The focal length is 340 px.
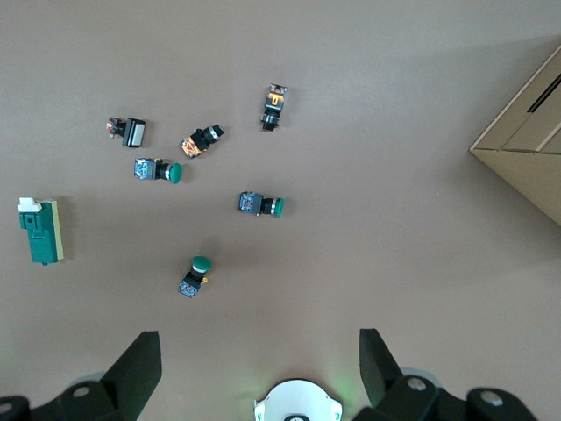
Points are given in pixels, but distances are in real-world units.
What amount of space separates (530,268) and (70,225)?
2.963ft

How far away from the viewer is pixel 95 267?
0.683 m

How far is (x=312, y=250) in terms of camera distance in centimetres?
65.8

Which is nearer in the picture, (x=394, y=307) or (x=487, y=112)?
(x=487, y=112)

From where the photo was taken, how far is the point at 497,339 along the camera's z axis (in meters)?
0.683

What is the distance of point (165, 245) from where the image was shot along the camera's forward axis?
667mm

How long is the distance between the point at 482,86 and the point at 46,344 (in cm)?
100.5

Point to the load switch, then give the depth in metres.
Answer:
(41,231), 0.624 metres

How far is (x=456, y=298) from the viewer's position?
0.668 m

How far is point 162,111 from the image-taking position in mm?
612

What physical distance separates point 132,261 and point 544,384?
88.4 cm

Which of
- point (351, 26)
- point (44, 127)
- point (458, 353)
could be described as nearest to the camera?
point (351, 26)

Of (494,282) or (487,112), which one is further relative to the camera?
(494,282)

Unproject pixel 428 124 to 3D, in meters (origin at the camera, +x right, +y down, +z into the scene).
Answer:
(0.258, -0.156, 0.599)

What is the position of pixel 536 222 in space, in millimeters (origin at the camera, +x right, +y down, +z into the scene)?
(475, 20, 629)

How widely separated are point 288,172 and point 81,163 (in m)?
0.393

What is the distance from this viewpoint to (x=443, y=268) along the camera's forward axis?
65.6 cm

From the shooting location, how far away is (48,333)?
2.367 ft
